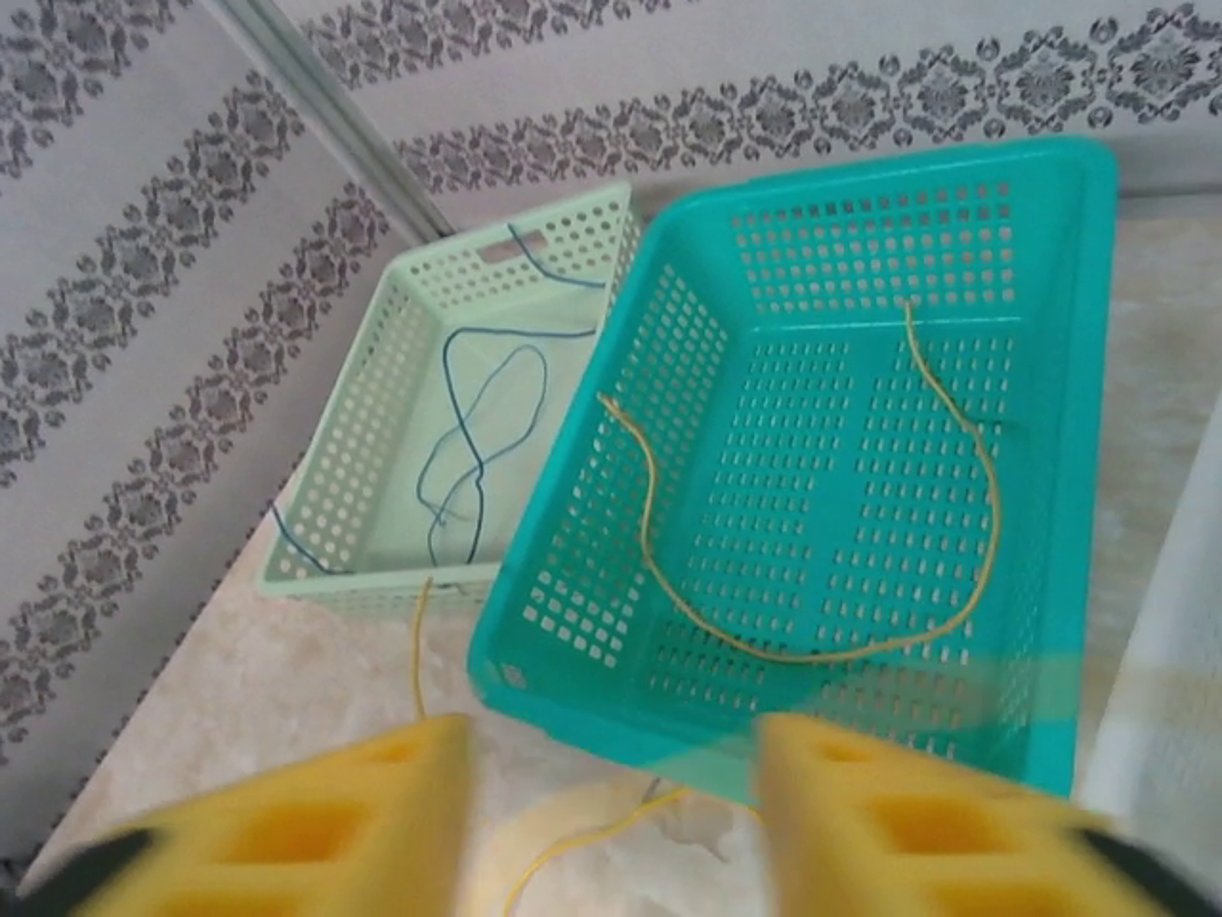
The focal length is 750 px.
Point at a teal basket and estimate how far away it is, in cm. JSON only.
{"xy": [821, 514], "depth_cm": 44.4}
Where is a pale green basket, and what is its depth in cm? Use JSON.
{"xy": [354, 511], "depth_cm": 61.1}
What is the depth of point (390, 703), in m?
0.52
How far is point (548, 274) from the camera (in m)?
0.67
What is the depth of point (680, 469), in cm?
49.4
